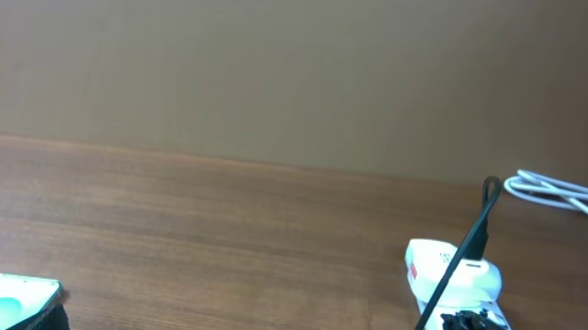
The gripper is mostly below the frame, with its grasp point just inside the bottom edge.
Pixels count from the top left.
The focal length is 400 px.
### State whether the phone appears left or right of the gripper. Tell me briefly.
Going by the photo, left.

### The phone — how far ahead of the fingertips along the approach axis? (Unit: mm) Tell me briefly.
189 millimetres forward.

